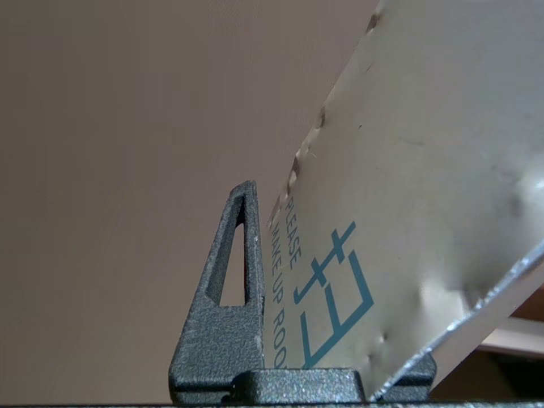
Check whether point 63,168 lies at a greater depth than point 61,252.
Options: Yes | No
No
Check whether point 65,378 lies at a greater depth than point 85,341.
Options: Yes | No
Yes
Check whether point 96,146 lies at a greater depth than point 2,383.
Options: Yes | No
No
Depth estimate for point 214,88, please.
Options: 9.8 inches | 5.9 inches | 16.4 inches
9.8 inches
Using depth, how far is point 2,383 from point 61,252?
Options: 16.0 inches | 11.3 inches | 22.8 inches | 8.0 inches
16.0 inches
